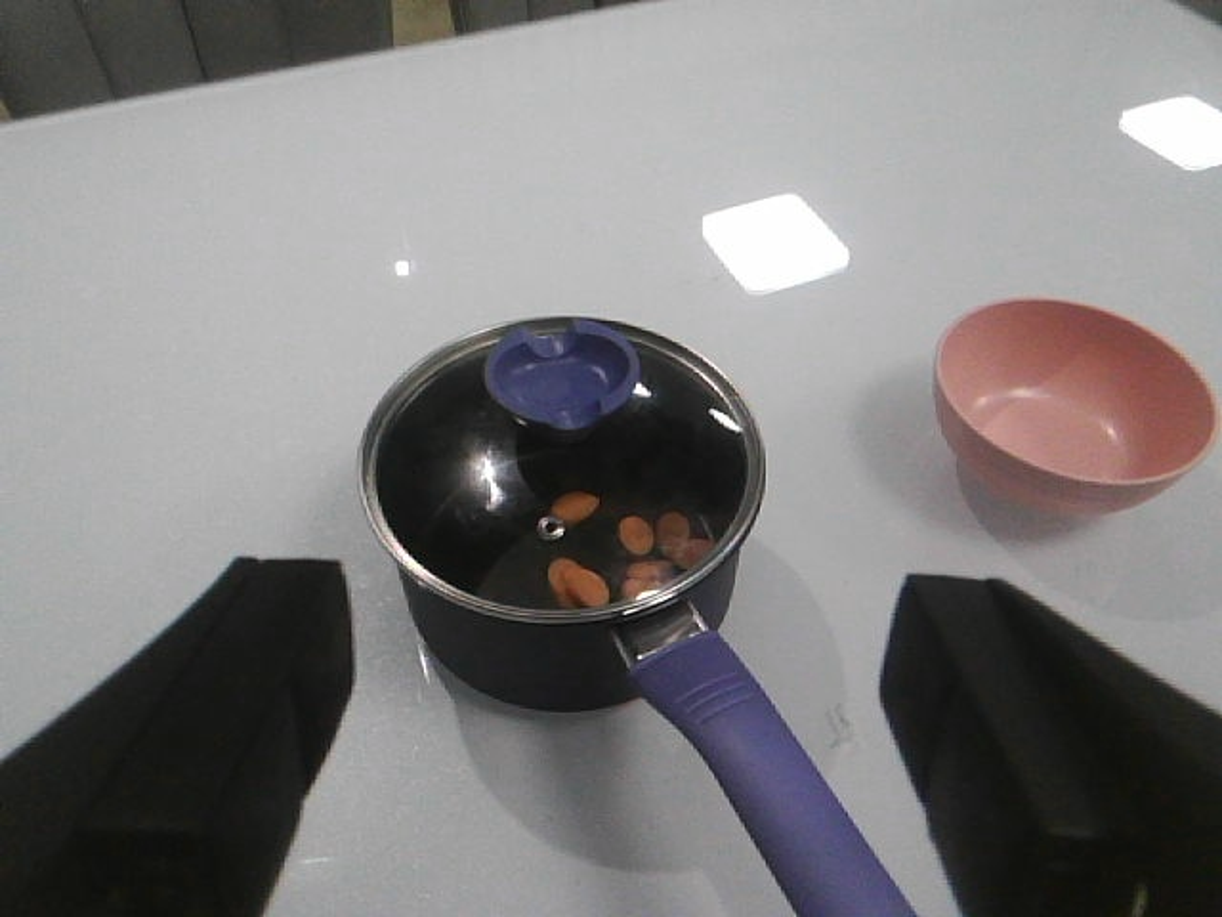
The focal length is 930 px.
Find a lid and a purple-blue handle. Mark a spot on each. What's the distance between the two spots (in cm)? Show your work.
Lid: at (562, 469), depth ~ 47.2 cm
Purple-blue handle: at (829, 874), depth ~ 27.4 cm
Difference in the image plane ~ 13.8 cm
Depth difference = 47.2 - 27.4 = 19.8 cm
Distance = sqrt(difference in the image plane**2 + depth difference**2) = sqrt(13.8**2 + 19.8**2) = 24.1 cm
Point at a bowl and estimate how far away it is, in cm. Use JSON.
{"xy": [1072, 409], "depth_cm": 51.9}
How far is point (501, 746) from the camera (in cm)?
40.1
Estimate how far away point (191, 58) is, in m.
1.200
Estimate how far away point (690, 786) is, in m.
0.390
